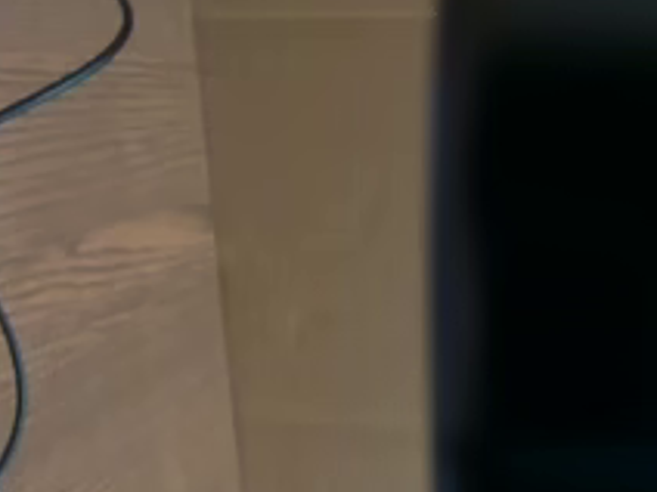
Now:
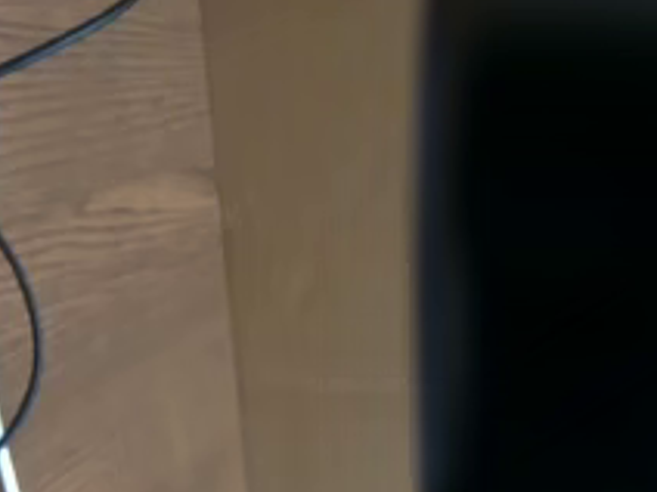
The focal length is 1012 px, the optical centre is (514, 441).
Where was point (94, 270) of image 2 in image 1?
[87, 310]
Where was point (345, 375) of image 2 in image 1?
[342, 409]
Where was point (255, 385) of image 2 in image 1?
[252, 419]
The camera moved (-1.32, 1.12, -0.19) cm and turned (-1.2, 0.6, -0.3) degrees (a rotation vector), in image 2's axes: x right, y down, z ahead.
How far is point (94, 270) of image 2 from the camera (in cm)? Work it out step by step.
Match in image 1: (87, 310)
Lens distortion: small
With the camera's turn undone = (87, 310) rotated by (1.2, -0.6, 0.3) degrees = (74, 285)
Disparity in x = 74 - 94 = -20 px
Pixels from centre = 74 - 514 = -440 px
Depth = (focal length × move right - pixels from centre × move ahead) / disparity = (1012 × (-1.32) - (-440) × (-0.19)) / (-20) = (-1335.84 - 83.6) / (-20) = -1419.44 / (-20) = 71.0 cm
